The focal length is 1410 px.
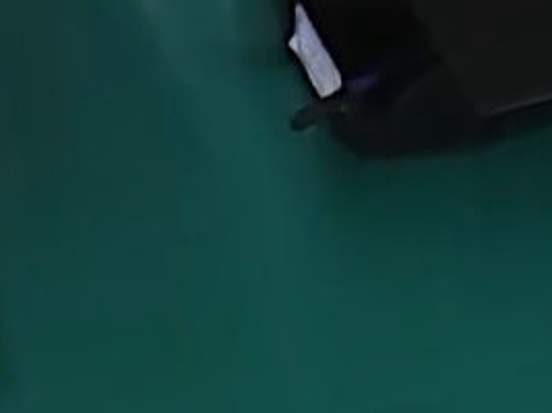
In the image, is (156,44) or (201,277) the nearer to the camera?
(201,277)

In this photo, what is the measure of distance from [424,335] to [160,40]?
0.222m

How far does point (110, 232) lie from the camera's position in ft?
2.247

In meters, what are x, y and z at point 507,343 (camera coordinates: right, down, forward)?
(0.098, 0.059, 0.620)

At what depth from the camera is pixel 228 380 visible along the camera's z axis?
0.621m

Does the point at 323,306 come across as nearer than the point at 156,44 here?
Yes

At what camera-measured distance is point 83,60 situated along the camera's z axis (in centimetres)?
74.6

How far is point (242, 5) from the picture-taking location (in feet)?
2.388

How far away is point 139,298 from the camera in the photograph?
2.176ft

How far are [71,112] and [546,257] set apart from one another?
9.93 inches

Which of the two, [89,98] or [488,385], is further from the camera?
[89,98]

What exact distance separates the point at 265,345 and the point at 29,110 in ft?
0.649

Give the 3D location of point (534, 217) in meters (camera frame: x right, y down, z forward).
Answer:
(0.116, 0.005, 0.654)

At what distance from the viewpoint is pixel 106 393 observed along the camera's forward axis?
62.2 cm

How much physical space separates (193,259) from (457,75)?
14.9 centimetres

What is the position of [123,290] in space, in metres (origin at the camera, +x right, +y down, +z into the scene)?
(-0.072, 0.040, 0.666)

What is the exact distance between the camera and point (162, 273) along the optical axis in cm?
66.8

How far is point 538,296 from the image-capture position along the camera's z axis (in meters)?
0.632

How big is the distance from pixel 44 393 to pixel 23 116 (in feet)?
0.575

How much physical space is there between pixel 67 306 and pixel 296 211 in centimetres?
11.8

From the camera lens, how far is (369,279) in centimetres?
64.7
